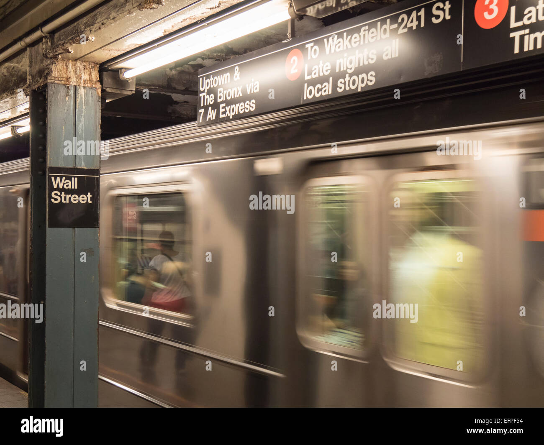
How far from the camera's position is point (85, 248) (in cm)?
369

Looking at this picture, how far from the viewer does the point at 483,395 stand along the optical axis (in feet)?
8.03

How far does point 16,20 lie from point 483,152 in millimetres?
3290

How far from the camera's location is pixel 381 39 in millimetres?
2498

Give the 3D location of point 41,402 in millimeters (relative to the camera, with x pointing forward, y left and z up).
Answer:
(3582, 1475, -1154)

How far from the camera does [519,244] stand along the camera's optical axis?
235 cm

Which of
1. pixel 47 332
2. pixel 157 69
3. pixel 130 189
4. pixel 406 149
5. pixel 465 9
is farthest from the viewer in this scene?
pixel 157 69

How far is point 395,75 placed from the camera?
247cm

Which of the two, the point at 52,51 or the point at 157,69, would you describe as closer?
the point at 52,51

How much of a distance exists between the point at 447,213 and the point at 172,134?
2427mm

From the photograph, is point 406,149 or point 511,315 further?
point 406,149

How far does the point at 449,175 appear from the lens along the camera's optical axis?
2.62 metres

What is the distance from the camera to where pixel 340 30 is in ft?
8.76

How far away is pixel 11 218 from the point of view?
720 centimetres

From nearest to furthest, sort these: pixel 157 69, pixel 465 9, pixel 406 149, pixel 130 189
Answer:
pixel 465 9 → pixel 406 149 → pixel 130 189 → pixel 157 69

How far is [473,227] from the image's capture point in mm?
2512

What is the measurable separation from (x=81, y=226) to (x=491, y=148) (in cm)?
254

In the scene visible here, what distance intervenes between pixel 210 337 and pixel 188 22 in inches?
80.3

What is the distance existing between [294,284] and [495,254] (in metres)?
1.23

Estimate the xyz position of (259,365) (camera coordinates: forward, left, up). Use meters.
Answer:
(3.48, 0.08, -0.89)

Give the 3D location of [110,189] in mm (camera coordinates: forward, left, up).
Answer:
(5062, 1461, 301)

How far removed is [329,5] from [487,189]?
1.07m

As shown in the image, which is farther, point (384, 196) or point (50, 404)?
point (50, 404)
